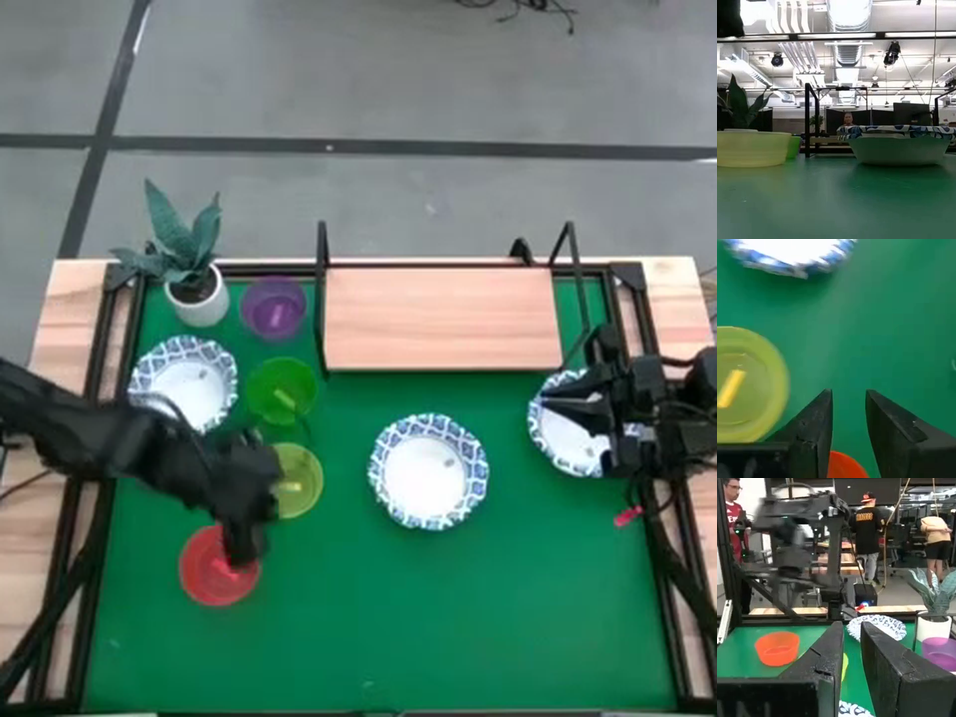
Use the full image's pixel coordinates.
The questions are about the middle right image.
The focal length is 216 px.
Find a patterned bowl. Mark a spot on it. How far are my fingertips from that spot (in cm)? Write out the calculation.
Where the fingertips would meet: pixel (850, 398), depth: about 11.0 cm
Patterned bowl: pixel (789, 254), depth: about 24.7 cm
Forward = object depth - fingertip depth = 24.7 - 11.0 = 13.7 cm
Right of the fingertips: about -5.6 cm
Down from the fingertips: about -14.2 cm
Distance = sqrt(forward^2 + right^2 + down^2) = sqrt(13.7^2 + (-5.6)^2 + (-14.2)^2) = 20.5 cm
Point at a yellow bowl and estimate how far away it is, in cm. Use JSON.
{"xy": [718, 385], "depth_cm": 24.5}
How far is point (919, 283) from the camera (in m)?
0.342
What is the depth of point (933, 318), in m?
0.338
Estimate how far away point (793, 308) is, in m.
0.282
